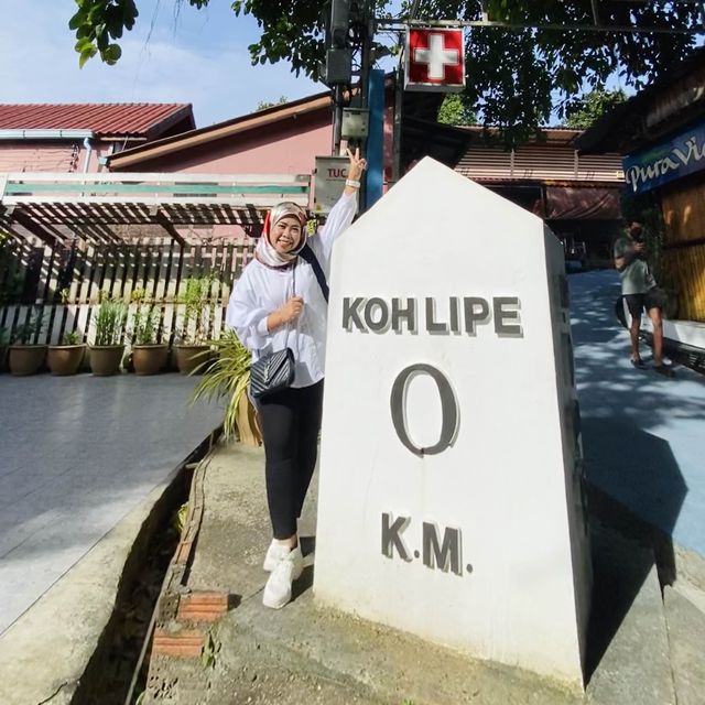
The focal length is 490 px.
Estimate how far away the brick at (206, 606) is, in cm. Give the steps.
Endpoints: (178, 606), (228, 606)
Actual size ≈ 19.1 cm
Apparent size = 228 - 178 = 50 px
Distance from the camera = focal length × actual size / apparent size = 490 × 19.1 / 50 = 187.2 cm
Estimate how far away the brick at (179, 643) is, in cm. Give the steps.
Endpoints: (152, 643), (205, 643)
Actual size ≈ 19.3 cm
Apparent size = 205 - 152 = 53 px
Distance from the camera = focal length × actual size / apparent size = 490 × 19.3 / 53 = 178.4 cm
